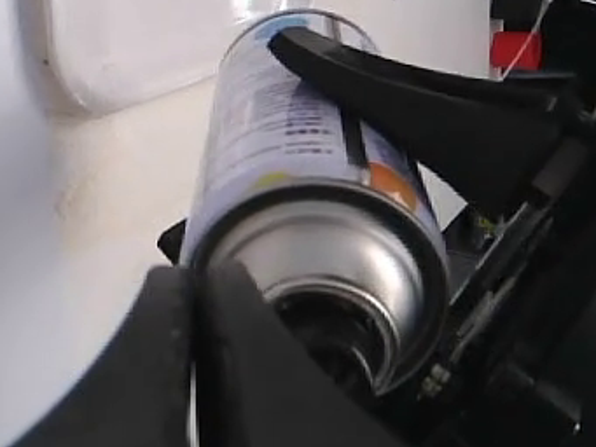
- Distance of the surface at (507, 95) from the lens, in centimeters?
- about 21.0 centimeters
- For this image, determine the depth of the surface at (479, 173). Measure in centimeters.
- about 21.0 centimeters
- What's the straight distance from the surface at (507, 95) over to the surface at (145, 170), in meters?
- about 0.180 meters
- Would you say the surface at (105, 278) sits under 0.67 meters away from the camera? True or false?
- true
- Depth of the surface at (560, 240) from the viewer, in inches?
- about 8.4 inches
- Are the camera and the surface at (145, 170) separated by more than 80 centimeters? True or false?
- false
